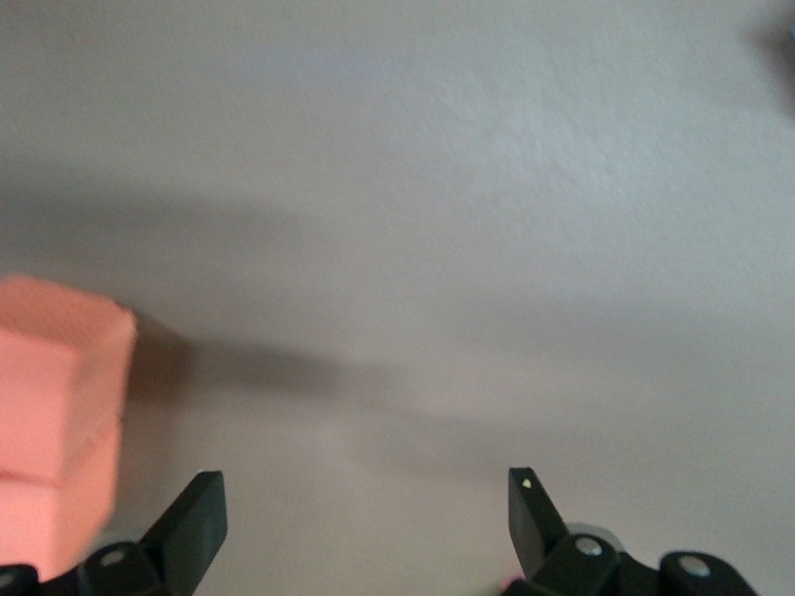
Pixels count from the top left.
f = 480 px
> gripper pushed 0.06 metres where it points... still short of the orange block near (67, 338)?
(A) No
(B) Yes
(A)
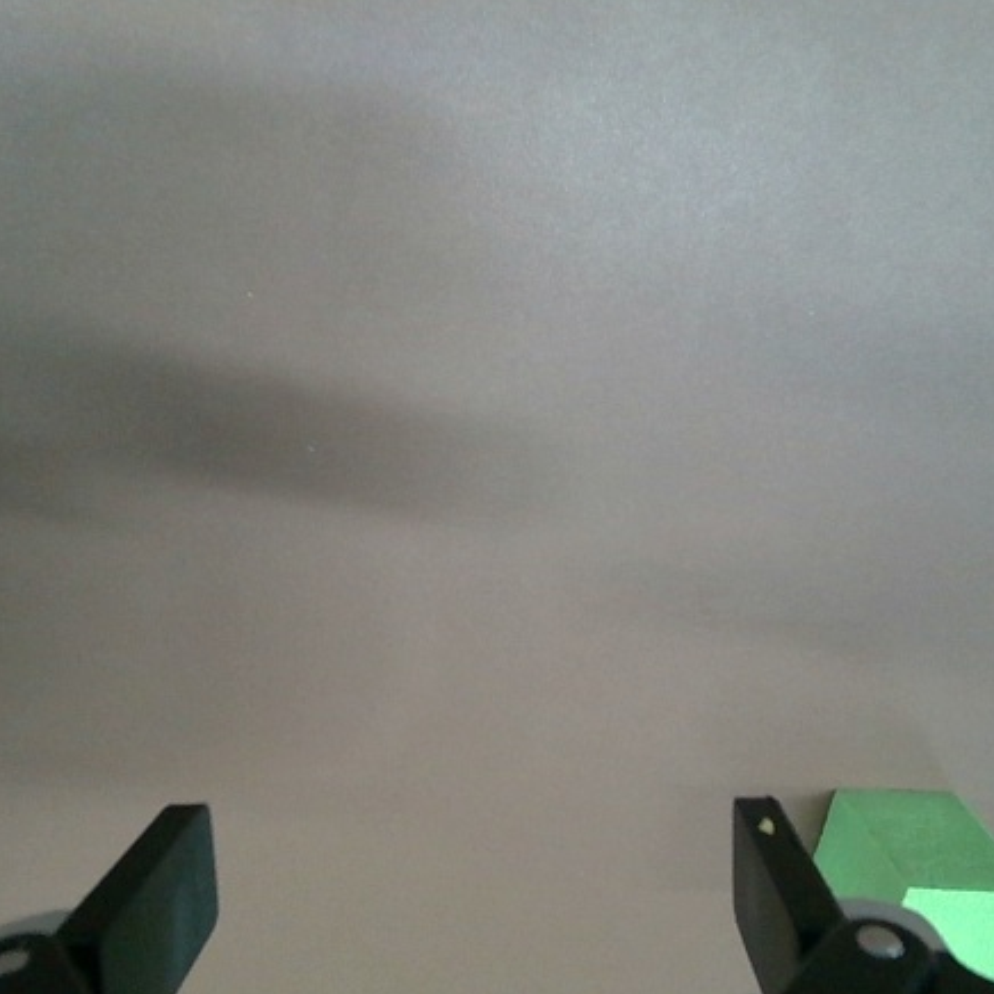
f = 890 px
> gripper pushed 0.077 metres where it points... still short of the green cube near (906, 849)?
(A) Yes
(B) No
(A)
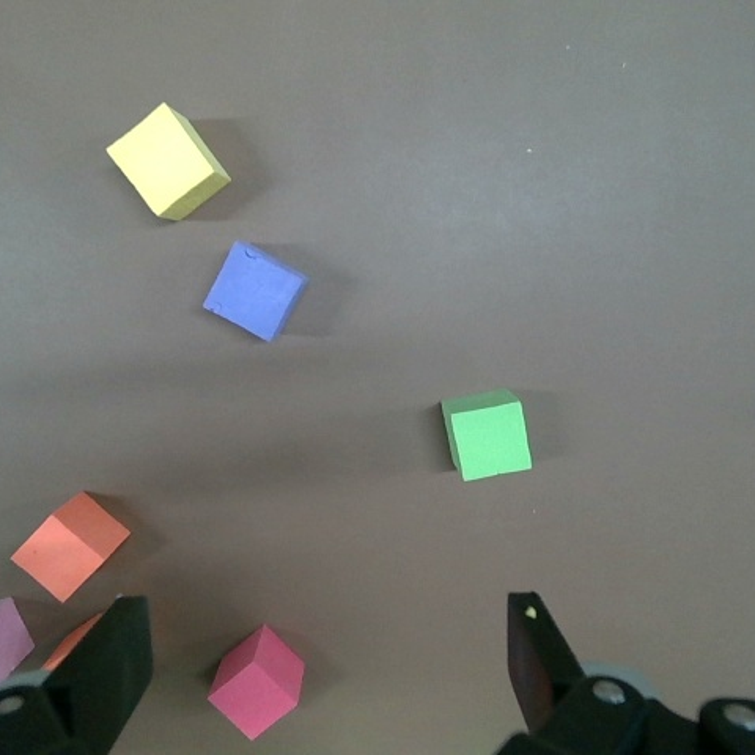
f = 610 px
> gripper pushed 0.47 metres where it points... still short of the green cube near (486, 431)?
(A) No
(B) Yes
(A)
